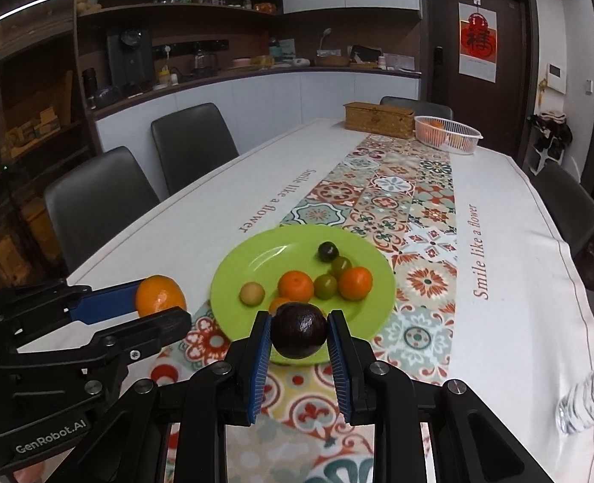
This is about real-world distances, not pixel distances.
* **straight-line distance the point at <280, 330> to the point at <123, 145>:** 956 mm
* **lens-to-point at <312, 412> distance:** 200 mm
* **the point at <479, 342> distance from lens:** 233 mm
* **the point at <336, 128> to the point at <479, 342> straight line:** 910 mm
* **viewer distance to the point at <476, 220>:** 426 mm
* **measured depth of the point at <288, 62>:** 1828 mm
